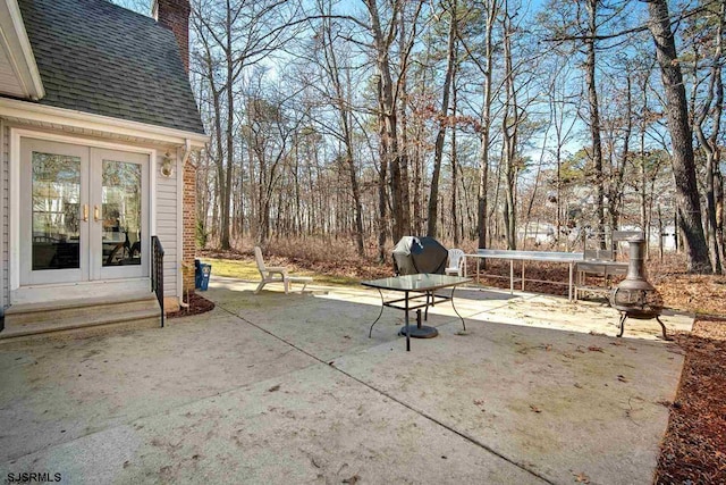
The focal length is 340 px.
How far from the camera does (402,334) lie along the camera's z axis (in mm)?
4402

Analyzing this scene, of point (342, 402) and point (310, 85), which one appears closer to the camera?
point (342, 402)

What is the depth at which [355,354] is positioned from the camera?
3699 millimetres

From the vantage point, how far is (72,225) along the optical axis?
4875mm

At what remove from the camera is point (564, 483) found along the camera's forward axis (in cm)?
179

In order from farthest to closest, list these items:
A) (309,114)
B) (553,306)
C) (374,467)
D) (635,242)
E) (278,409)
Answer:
(309,114) > (553,306) > (635,242) > (278,409) > (374,467)

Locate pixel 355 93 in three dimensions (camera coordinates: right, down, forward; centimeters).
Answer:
(-33, -668, 1547)

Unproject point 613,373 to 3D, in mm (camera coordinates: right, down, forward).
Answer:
(2338, 1219, 3217)

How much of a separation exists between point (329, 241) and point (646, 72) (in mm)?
12799

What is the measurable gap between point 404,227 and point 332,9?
800 centimetres

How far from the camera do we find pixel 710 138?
10.4 metres

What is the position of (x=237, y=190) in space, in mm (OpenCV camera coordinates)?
(-8564, -3565, 23516)

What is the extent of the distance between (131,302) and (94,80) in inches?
136

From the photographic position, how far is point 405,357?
11.9 feet

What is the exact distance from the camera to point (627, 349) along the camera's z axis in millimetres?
3895

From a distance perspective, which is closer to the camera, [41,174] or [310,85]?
[41,174]

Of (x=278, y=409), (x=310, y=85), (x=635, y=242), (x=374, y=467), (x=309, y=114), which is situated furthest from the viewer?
(x=309, y=114)

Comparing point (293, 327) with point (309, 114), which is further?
point (309, 114)

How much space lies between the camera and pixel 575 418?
241 centimetres

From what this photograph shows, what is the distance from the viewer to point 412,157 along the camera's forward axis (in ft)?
46.6

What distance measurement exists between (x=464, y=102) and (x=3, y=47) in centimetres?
1425

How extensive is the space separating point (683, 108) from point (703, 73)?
18.1ft

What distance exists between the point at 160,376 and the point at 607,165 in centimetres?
1390
